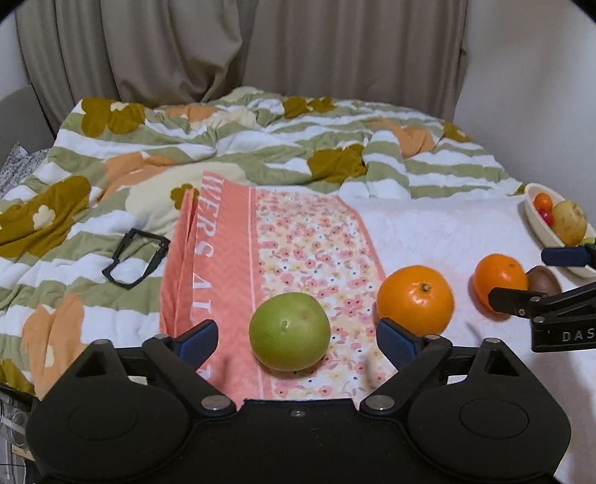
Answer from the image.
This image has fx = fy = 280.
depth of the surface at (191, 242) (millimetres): 237
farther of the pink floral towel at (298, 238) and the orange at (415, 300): pink floral towel
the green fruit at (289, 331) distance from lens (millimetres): 157
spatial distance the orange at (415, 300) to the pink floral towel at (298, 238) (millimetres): 128
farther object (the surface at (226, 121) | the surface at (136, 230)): surface at (226, 121)
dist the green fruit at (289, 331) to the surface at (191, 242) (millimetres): 134
